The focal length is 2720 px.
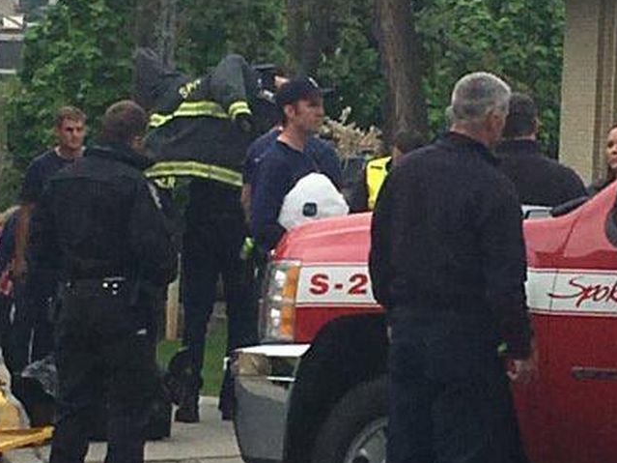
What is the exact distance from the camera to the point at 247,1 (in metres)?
52.8

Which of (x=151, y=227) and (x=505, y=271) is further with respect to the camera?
(x=151, y=227)

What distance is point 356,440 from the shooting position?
10.4 metres

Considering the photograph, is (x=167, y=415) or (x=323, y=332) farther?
(x=167, y=415)

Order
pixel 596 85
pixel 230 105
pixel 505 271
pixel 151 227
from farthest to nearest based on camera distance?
pixel 596 85 → pixel 230 105 → pixel 151 227 → pixel 505 271

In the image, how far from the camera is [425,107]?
118ft

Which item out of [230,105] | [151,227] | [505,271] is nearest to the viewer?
[505,271]

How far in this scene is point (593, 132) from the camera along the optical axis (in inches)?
1273

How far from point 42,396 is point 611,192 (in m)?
6.55

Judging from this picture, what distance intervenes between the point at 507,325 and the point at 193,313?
6378 mm

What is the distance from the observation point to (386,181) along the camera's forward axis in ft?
32.1

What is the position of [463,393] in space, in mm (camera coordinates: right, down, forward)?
(547, 571, 9546)

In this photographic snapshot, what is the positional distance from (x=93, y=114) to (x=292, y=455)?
5378cm

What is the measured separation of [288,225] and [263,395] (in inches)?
120

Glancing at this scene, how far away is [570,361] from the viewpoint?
384 inches

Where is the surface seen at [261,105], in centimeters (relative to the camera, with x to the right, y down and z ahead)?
(-26, -70, 1521)

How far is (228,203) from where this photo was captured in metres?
15.4

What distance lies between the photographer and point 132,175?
11.9 m

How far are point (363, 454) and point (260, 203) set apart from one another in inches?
141

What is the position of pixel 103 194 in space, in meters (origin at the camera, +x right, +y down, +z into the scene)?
(-0.89, -0.16, 11.81)

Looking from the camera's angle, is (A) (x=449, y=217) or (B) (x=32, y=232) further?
(B) (x=32, y=232)

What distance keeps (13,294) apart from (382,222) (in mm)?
9199

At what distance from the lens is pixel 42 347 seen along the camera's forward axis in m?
16.2
